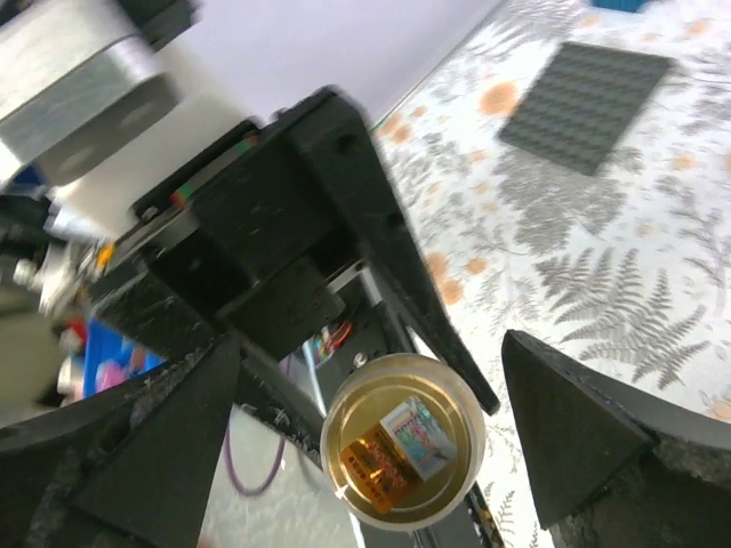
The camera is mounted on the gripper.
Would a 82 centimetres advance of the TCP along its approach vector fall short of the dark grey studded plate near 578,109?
nope
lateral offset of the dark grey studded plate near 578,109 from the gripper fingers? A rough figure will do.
0.21 metres right
